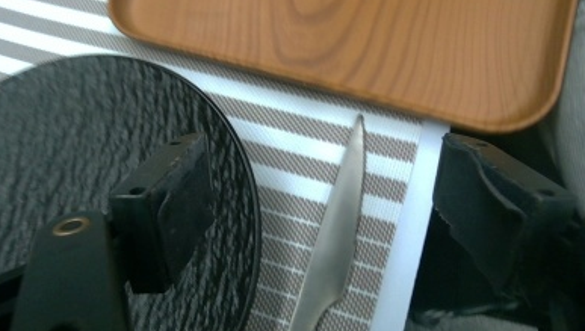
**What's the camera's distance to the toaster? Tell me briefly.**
I don't see any toaster in this image.

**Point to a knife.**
(336,235)

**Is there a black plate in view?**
Yes

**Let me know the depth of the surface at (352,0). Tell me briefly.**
From the lens, the surface at (352,0) is about 0.20 m away.

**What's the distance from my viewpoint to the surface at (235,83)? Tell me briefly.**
From the lens, the surface at (235,83) is about 0.20 m away.

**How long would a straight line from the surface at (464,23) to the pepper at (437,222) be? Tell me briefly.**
I'd need a view that shows the pepper, and this one doesn't.

